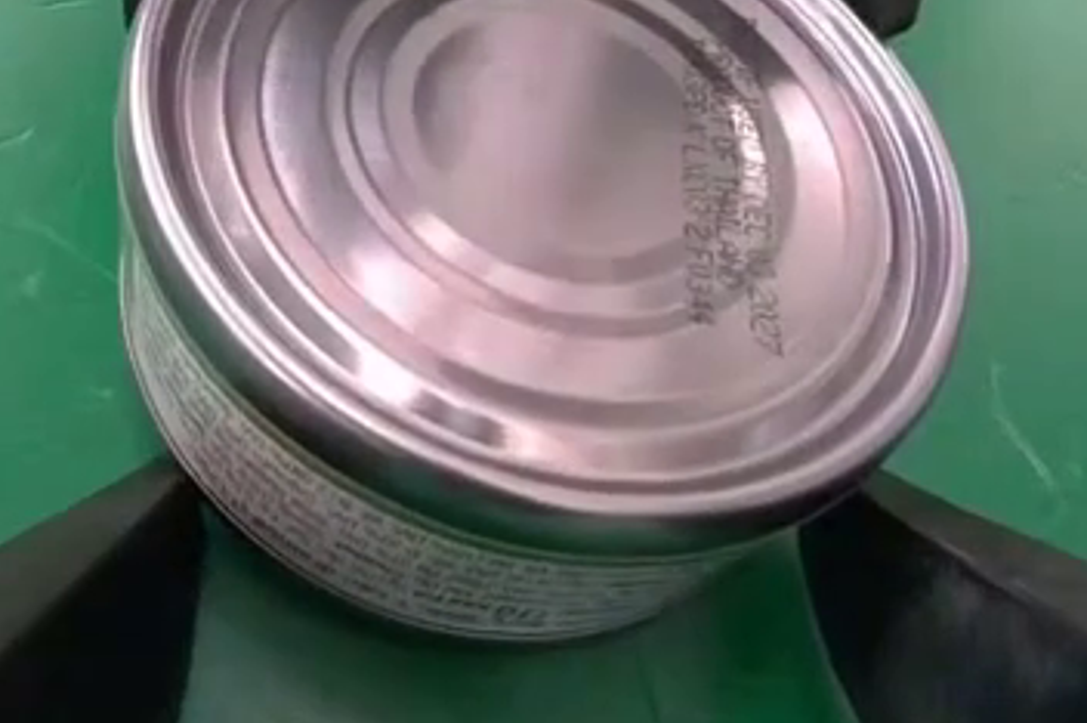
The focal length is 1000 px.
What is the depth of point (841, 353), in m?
0.088
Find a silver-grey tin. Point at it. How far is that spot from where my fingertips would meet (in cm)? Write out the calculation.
Where the fingertips would meet: at (514, 508), depth ≈ 11.0 cm
Silver-grey tin: at (548, 248), depth ≈ 9.0 cm
Forward = object depth − fingertip depth = 9.0 − 11.0 = -2.0 cm
Right of the fingertips ≈ 0.1 cm
Down from the fingertips ≈ -2.7 cm
Straight-line distance = √(forward² + right² + down²) = √((-2.0)² + 0.1² + (-2.7)²) = 3.4 cm
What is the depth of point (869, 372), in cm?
8.8
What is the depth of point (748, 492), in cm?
8.1
